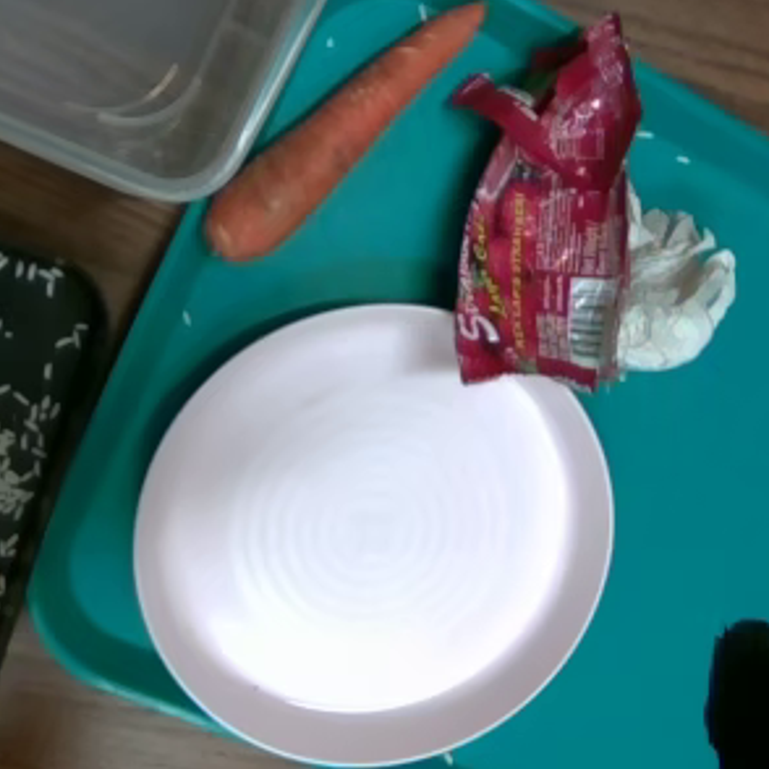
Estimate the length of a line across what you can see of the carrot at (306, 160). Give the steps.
Real size ≈ 12.4 cm
Endpoints: (215, 252), (461, 6)
Size in pixels = sqrt((461 - 215)^2 + (252 - 6)^2) = 348 px
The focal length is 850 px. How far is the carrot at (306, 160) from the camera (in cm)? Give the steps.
Depth = focal length * real size / size in pixels = 850 * 12.4 / 348 = 30.3 cm
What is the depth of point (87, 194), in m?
0.314
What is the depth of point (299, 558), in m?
0.339
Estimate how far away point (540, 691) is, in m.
0.370
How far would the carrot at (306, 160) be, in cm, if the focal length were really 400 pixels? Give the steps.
Depth = focal length * real size / size in pixels = 400 * 12.4 / 348 = 14.3 cm
